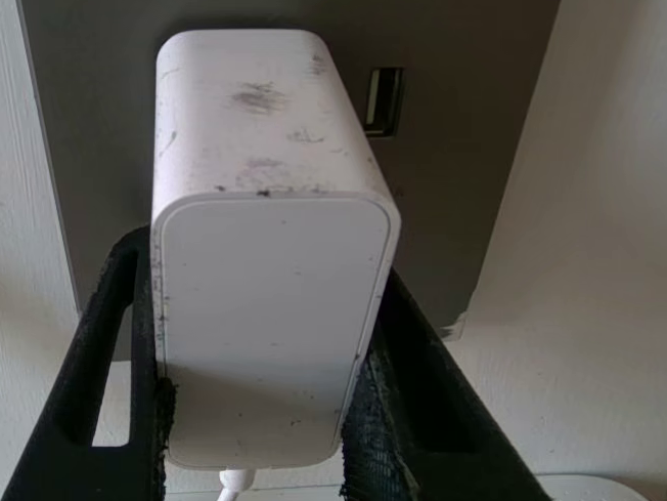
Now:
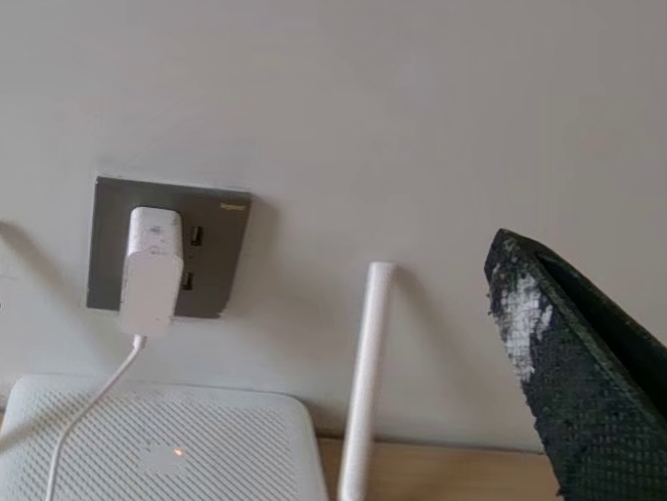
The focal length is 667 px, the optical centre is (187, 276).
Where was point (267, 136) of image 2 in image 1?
out of view
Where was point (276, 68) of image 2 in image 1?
out of view
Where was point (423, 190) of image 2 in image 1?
out of view
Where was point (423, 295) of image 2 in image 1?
out of view
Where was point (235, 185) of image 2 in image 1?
out of view
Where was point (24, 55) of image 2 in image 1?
out of view
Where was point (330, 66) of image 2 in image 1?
out of view
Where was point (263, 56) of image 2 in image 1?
out of view
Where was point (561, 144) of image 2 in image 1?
out of view
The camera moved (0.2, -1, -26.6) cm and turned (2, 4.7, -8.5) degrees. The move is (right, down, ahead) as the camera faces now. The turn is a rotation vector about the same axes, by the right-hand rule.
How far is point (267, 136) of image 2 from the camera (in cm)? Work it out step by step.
Match in image 1: out of view, so can't triangulate
Estimated depth ≈ 33.7 cm
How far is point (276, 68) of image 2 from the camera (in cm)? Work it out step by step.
Match in image 1: out of view, so can't triangulate
Estimated depth ≈ 31.7 cm
